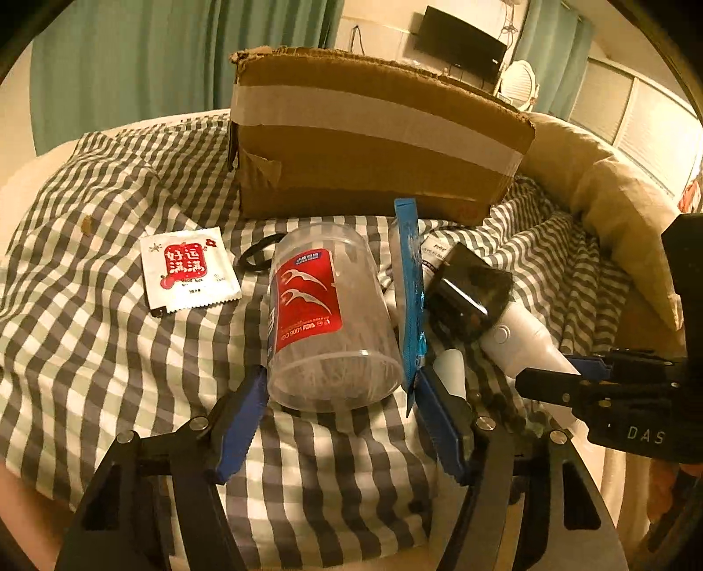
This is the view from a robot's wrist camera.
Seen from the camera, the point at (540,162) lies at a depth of 395 millimeters.
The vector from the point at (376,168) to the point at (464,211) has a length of 118 millimeters.
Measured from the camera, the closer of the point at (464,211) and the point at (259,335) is the point at (259,335).
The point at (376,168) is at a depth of 198 millimeters.
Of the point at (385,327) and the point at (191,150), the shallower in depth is the point at (385,327).
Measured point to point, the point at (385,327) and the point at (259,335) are 79 millimeters apart.
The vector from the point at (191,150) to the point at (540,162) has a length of 622 millimeters.
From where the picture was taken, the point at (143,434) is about 91 millimeters away.
